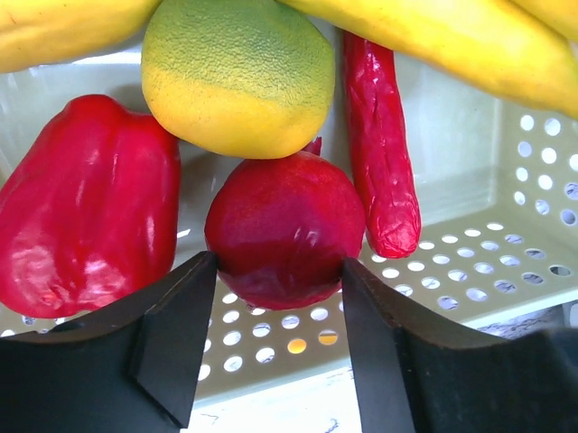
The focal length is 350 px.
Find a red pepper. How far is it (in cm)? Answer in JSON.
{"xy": [86, 198], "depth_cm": 13.2}
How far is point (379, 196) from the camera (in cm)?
17.2
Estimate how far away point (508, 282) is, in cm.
17.1
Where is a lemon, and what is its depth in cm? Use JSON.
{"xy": [239, 76], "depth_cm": 11.1}
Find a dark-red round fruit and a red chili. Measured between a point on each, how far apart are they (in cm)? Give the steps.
Dark-red round fruit: pixel (285, 221), depth ≈ 12.5 cm
Red chili: pixel (379, 153), depth ≈ 17.0 cm
Gap in the image plane ≈ 5.5 cm
Depth gap = 17.0 - 12.5 = 4.5 cm
Total distance = √(gap in the image plane² + depth gap²) = √(5.5² + 4.5²) = 7.1 cm
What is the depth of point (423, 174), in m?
0.215
